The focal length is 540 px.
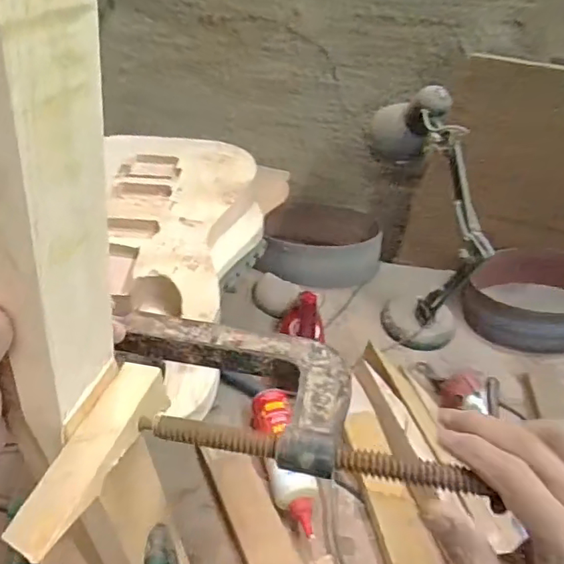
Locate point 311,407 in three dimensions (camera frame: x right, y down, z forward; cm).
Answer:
(1.9, 8.2, 35.0)

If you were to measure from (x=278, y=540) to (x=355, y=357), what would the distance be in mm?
379

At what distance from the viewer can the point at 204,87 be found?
1056mm

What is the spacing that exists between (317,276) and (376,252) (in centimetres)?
13.6

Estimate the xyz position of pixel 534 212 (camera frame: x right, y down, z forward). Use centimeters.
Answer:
(52.5, -14.5, 111.5)

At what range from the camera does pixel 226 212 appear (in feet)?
2.457

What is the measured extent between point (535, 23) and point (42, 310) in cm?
111.1

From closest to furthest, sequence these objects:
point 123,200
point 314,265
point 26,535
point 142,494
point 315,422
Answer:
point 26,535 → point 315,422 → point 142,494 → point 123,200 → point 314,265

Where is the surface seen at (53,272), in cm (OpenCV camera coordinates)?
(-11.0, -0.5, 25.9)

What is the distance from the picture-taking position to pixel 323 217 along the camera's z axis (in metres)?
1.212

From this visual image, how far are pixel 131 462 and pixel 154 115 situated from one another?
32.48 inches

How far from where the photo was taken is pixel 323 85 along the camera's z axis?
1.068 metres

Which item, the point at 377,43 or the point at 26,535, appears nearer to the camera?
the point at 26,535

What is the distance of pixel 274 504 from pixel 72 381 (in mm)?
545

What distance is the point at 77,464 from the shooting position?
1.022 ft

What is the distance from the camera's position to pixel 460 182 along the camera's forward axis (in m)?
0.837

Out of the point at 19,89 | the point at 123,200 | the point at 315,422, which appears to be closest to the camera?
the point at 19,89

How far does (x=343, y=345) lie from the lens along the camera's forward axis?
3.392 ft

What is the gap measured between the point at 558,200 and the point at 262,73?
2.101ft

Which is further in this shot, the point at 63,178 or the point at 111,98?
the point at 111,98

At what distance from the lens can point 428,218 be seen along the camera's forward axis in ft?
3.675

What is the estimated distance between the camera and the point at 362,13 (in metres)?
0.982
